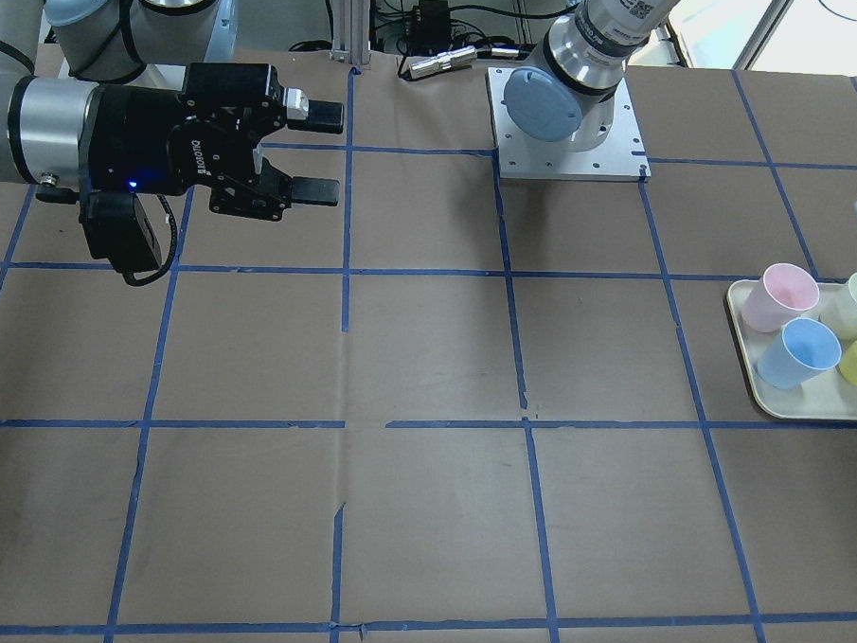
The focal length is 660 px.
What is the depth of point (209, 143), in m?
0.467
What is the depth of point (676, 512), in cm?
81.5
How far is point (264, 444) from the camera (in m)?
0.833
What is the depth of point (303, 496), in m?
0.803
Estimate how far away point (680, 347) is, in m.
0.937
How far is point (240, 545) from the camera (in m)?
0.770
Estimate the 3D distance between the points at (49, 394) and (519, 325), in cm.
63.6
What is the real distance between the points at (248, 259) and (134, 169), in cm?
51.8
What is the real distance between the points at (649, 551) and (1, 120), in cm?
78.2
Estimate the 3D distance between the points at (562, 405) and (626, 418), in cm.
8.5
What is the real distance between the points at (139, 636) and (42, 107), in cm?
55.9
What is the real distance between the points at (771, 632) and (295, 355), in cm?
65.9
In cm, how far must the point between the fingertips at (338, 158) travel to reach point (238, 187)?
8.1
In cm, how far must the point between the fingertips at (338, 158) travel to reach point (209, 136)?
9.5
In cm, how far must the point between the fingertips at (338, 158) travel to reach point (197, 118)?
10.5
